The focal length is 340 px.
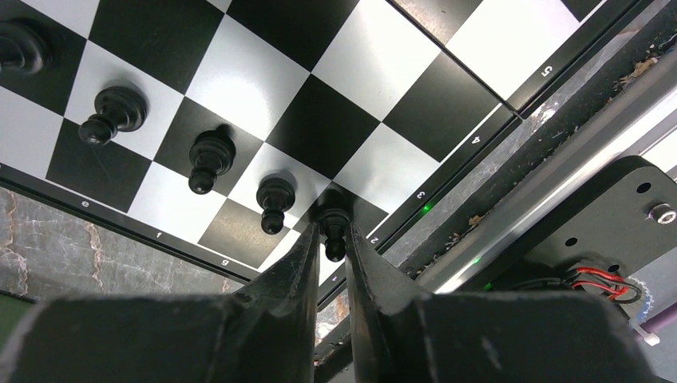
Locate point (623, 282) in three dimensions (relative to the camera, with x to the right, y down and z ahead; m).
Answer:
(0.166, 0.052, 0.197)

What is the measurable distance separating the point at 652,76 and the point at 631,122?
0.022 metres

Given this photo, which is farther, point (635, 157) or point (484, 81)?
point (635, 157)

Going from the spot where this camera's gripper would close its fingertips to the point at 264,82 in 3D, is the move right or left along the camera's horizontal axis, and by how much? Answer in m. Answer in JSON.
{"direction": "left", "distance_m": 0.023}

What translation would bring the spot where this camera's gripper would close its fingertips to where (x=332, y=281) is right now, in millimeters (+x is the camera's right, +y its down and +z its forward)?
(0, 28, 28)

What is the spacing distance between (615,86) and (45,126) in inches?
9.47

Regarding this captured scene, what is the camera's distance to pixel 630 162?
0.159m

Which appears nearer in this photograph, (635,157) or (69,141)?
(69,141)

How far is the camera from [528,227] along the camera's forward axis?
18.6 centimetres

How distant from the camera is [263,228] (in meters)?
0.126

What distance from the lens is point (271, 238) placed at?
15.9 cm

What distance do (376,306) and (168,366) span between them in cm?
4.2

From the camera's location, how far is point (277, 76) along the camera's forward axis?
0.117 metres

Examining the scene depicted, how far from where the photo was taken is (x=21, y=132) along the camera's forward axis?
123 millimetres

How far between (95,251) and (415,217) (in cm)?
16.7

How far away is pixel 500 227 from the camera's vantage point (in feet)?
0.624

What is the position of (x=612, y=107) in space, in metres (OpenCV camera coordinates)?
(0.132, -0.041, 0.163)

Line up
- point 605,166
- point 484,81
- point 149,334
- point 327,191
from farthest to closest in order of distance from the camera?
1. point 605,166
2. point 327,191
3. point 484,81
4. point 149,334

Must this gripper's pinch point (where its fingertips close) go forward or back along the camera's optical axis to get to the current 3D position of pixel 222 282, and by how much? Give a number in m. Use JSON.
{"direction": "forward", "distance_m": 0.049}

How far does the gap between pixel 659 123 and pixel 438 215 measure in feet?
0.346

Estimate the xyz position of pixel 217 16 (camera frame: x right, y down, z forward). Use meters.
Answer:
(-0.037, -0.054, 0.105)

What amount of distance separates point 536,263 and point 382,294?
0.153 metres

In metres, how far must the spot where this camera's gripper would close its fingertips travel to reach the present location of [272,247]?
0.032

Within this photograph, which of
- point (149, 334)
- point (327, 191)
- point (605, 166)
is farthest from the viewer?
point (605, 166)

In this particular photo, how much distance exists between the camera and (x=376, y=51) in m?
0.114

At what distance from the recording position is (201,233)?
15.5cm
